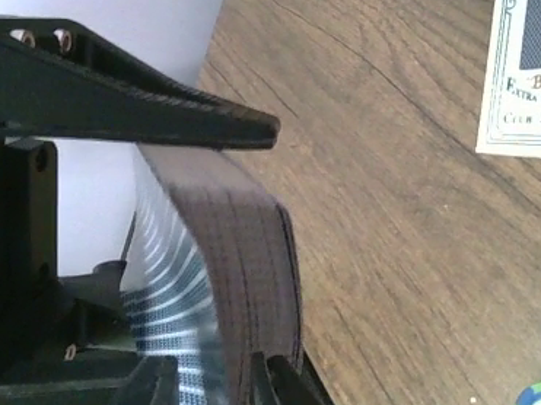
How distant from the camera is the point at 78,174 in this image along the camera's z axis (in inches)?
26.60

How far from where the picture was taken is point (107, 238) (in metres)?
0.755

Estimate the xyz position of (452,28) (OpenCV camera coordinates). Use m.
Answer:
(0.094, -0.091, 0.305)

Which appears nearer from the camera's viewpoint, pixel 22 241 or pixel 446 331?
pixel 22 241

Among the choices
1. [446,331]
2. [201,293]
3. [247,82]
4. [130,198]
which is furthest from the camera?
[130,198]

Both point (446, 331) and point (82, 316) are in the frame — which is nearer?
point (82, 316)

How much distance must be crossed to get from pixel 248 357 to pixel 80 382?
5.8 cm

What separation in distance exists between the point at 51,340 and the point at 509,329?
20.3 centimetres

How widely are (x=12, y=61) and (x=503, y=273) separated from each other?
234 mm

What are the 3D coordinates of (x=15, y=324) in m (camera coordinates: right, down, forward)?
(-0.075, 0.036, 0.161)

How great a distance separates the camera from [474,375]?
0.284 meters

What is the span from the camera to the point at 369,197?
35.4cm

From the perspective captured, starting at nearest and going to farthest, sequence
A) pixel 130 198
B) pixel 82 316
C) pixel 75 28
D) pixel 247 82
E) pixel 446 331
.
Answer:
1. pixel 75 28
2. pixel 82 316
3. pixel 446 331
4. pixel 247 82
5. pixel 130 198

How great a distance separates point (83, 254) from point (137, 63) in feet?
2.123

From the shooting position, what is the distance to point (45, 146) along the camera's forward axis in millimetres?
170

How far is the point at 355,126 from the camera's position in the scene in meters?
0.368

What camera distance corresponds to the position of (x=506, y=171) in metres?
0.275

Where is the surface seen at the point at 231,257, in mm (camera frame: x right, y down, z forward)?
(-7, 9, 99)

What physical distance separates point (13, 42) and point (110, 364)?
0.085m

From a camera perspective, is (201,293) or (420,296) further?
(420,296)

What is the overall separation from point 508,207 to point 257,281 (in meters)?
0.204

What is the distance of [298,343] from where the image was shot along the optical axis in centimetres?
10.9

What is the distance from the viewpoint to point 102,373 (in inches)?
5.67
